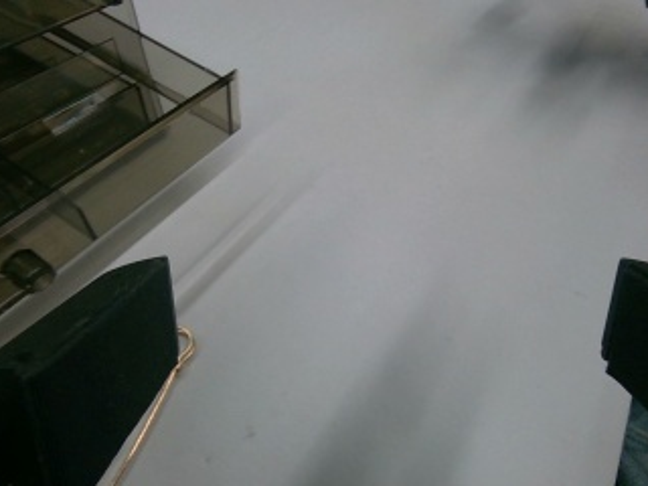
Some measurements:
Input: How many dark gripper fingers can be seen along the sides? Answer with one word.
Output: Two
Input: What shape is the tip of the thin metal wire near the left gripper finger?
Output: A narrow rounded loop
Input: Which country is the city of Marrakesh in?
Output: Marrakesh is in Morocco.
Input: From the camera, how far is the spot at pixel (x=88, y=23) (cm)?
Output: 19 centimetres.
Input: From where the camera is, is the spot at pixel (x=266, y=110) the more distant one compared to the spot at pixel (x=215, y=114)? Reply YES or NO.
Output: YES.
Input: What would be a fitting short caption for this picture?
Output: Gripper above a pale tabletop
Input: Depth to the box at (x=31, y=122), please. (Unit: cm)
Output: 19 centimetres.
